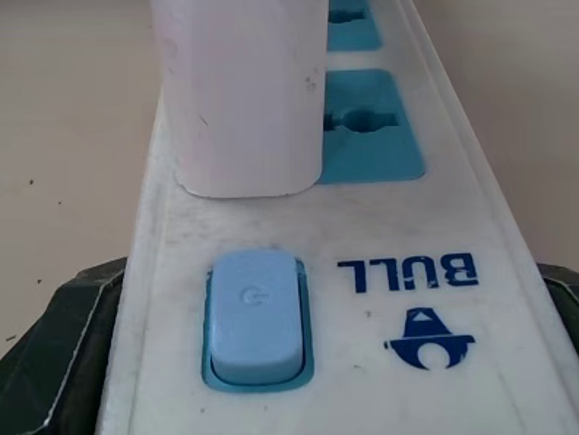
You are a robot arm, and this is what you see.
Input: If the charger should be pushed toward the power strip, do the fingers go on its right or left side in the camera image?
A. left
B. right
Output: A. left
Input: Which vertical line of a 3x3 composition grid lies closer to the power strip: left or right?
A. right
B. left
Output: A. right
